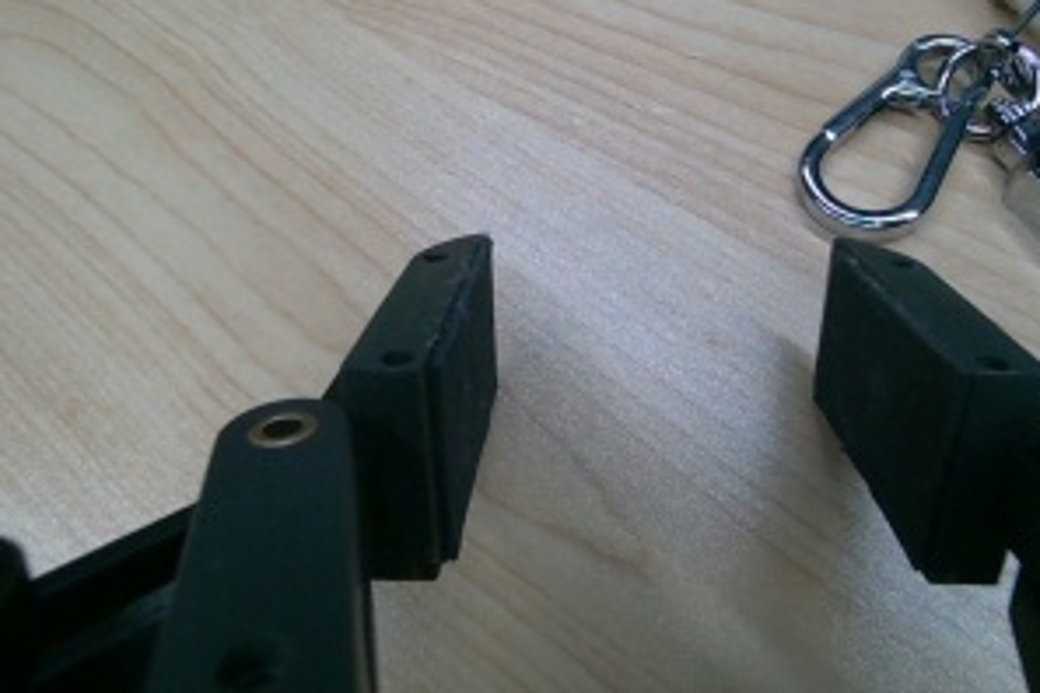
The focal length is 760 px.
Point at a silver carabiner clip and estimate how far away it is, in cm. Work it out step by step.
Location: (905, 89)
Opposite edges: (857, 94), (939, 176)
Size in the image = √((939 − 857)² + (176 − 94)²) = 116 px
Real size ≈ 2.0 cm
Depth = focal length × real size ÷ size in the image = 760 × 2.0 ÷ 116 = 13.1 cm
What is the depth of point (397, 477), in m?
0.069
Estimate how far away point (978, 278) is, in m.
0.118
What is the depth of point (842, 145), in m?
0.131
